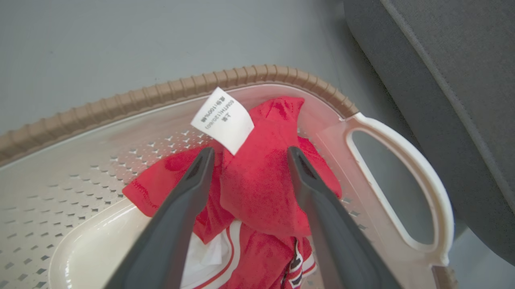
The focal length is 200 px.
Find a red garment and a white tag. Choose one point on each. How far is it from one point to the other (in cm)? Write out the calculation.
Red garment: at (258, 188), depth ≈ 10.6 cm
White tag: at (223, 118), depth ≈ 10.1 cm
Gap in the image plane ≈ 4.2 cm
Depth gap = 10.6 − 10.1 = 0.5 cm
Distance = √(gap in the image plane² + depth gap²) = √(4.2² + 0.5²) = 4.2 cm
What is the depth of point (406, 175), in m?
0.333
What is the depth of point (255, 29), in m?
0.337
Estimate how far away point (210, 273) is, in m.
0.187
